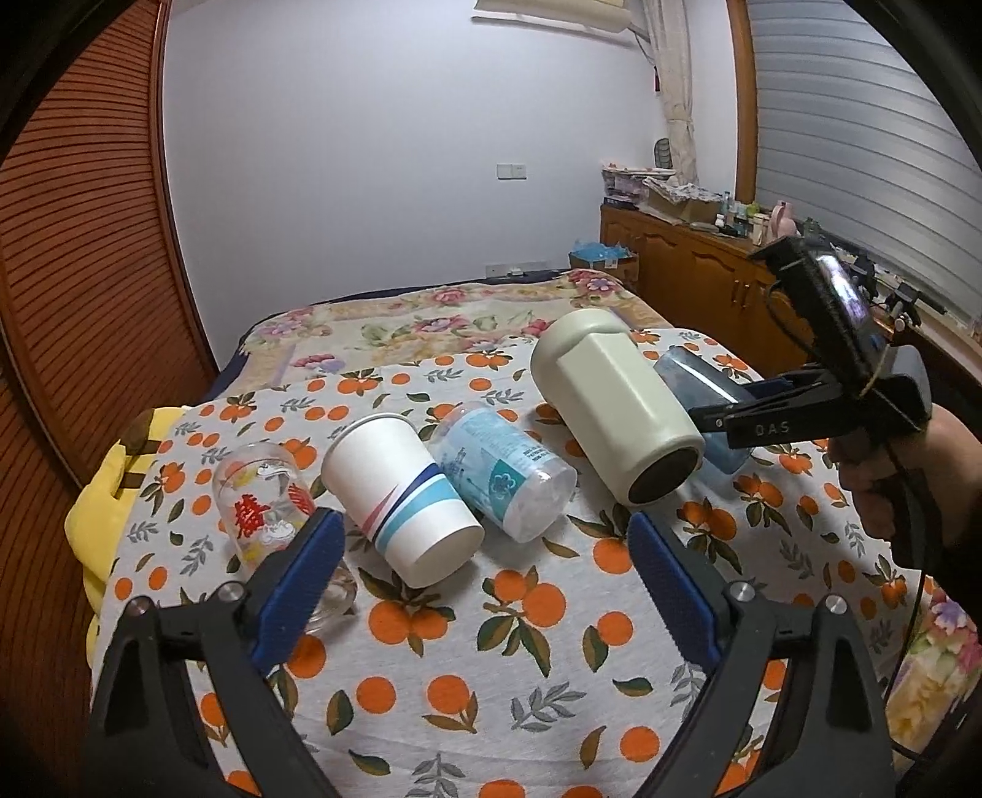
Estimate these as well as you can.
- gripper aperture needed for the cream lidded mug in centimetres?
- 7.1 centimetres
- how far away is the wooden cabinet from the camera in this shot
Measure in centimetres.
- 144.1 centimetres
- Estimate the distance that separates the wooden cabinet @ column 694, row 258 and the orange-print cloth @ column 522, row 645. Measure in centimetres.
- 176.7 centimetres
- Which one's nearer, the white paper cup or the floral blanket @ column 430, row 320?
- the white paper cup
